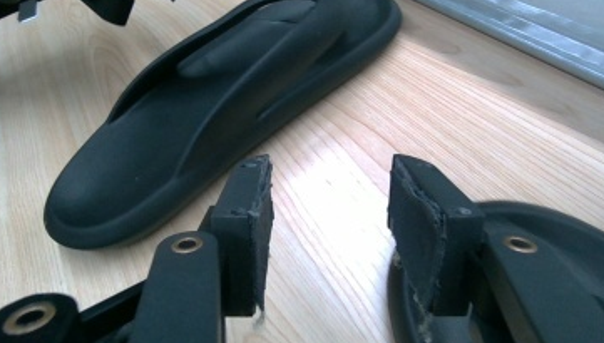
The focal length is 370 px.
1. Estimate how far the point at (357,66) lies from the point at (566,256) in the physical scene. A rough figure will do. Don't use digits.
one hundred sixty-seven millimetres
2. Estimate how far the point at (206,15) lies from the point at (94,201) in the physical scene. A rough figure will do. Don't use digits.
two hundred twenty-seven millimetres
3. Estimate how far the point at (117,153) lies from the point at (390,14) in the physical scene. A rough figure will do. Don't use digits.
two hundred sixteen millimetres
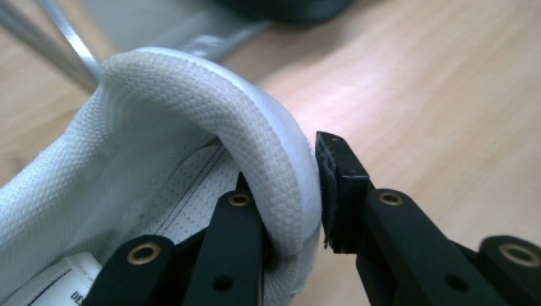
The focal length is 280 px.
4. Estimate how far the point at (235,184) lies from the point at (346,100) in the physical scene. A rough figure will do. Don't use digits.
one hundred eighteen millimetres
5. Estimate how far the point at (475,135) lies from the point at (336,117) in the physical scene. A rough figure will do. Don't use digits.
one hundred one millimetres
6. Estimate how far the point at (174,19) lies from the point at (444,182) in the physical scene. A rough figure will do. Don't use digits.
two hundred thirty-eight millimetres
